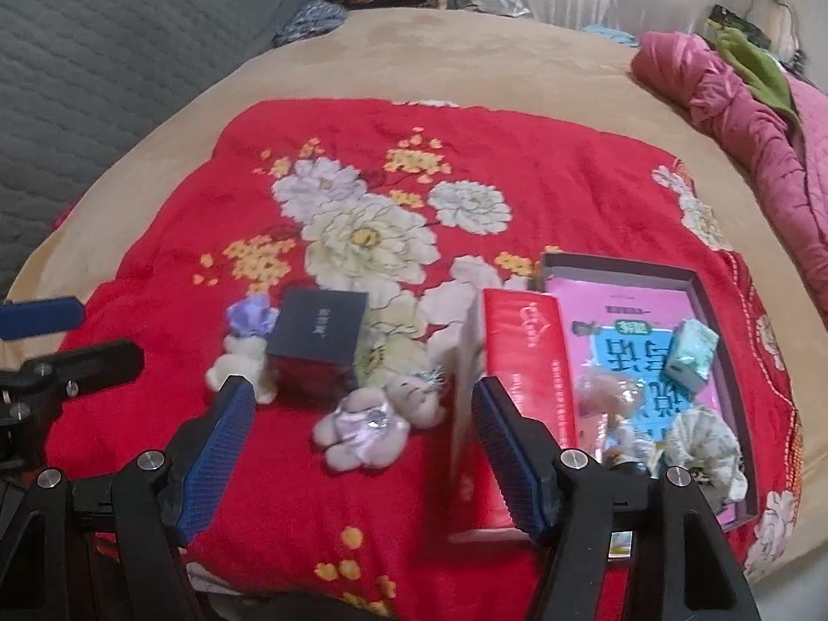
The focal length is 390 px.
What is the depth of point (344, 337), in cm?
30.0
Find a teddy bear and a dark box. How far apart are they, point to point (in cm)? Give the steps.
Teddy bear: at (365, 432), depth ≈ 28.0 cm
Dark box: at (313, 339), depth ≈ 29.9 cm
Gap across the image ≈ 8.1 cm
Depth gap = 29.9 − 28.0 = 1.9 cm
Distance = √(gap across the image² + depth gap²) = √(8.1² + 1.9²) = 8.3 cm
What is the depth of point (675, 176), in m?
0.51
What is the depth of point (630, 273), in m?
0.37
